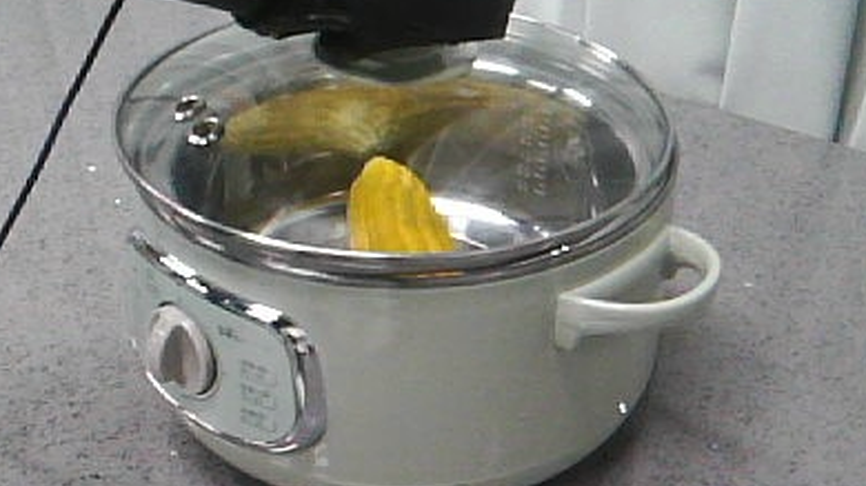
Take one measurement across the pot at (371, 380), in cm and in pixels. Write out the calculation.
Real size ≈ 23.1 cm
Opposite edges: (135, 275), (716, 253)
Apparent size = √((716 - 135)² + (275 - 253)²) = 581 px
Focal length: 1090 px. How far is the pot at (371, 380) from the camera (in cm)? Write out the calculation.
Depth = focal length × real size / apparent size = 1090 × 23.1 / 581 = 43.3 cm
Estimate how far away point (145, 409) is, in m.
0.545
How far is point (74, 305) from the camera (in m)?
0.617
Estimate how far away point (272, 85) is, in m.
0.547
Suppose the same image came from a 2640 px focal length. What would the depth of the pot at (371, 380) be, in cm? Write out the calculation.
Depth = focal length × real size / apparent size = 2640 × 23.1 / 581 = 105.0 cm
